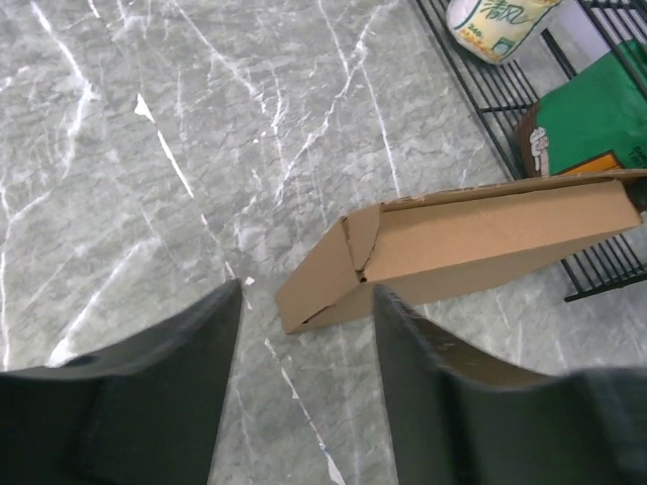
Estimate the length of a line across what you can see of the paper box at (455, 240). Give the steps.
Actual size ~ 21.4 cm
Opposite edges: (286, 280), (630, 201)
Size in the image = sqrt((630 - 286)**2 + (280 - 201)**2) = 353 px
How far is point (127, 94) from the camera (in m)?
0.31
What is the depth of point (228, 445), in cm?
24.2
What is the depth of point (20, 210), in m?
0.25
